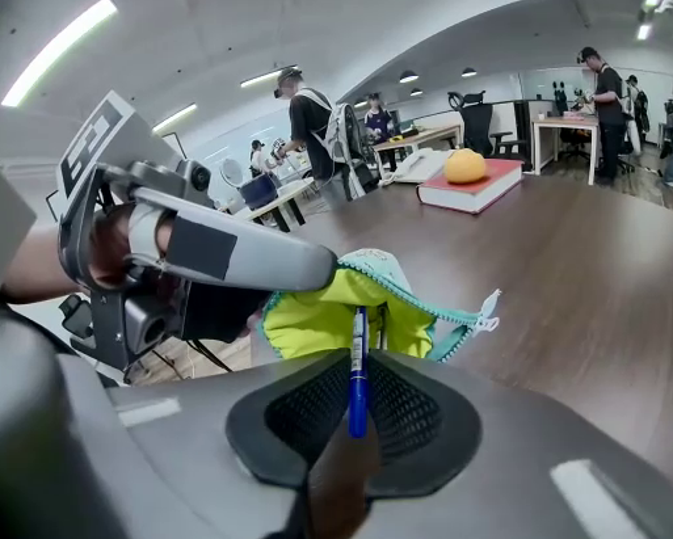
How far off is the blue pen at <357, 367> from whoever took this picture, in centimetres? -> Roughly 10.9 centimetres.
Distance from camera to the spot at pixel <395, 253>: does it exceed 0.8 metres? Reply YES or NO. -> NO
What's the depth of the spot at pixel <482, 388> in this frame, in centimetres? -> Roughly 5.8 centimetres.
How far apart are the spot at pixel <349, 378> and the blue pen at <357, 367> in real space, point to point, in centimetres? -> roughly 0.8 centimetres
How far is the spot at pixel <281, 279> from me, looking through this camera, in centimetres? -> Its depth is about 9.1 centimetres.
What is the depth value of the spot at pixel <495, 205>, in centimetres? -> Maybe 33.4 centimetres.
